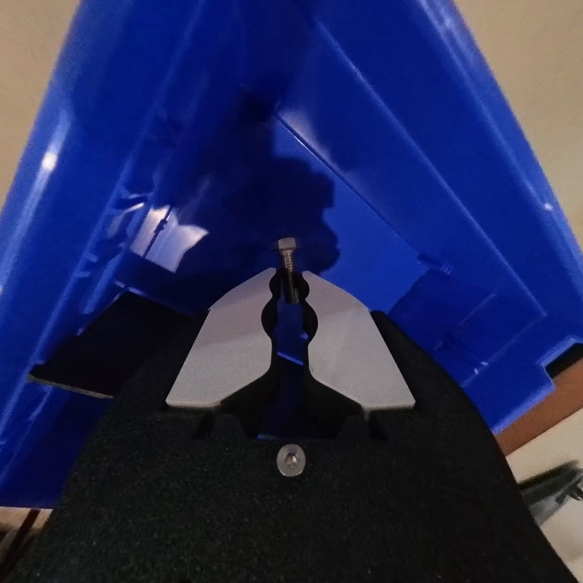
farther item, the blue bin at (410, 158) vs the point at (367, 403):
the blue bin at (410, 158)
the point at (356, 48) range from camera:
6.4 centimetres
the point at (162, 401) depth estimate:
6.3 centimetres
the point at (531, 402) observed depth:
12.9 centimetres
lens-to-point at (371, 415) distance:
6.1 centimetres
